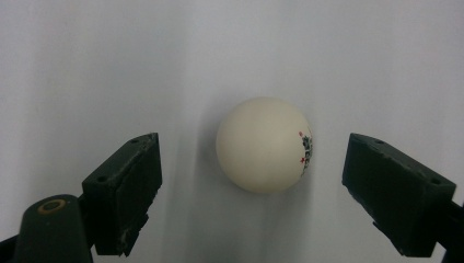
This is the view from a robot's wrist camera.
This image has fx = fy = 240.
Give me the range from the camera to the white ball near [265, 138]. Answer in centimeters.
approx. 8.5 centimeters
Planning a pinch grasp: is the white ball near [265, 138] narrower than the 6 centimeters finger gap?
yes
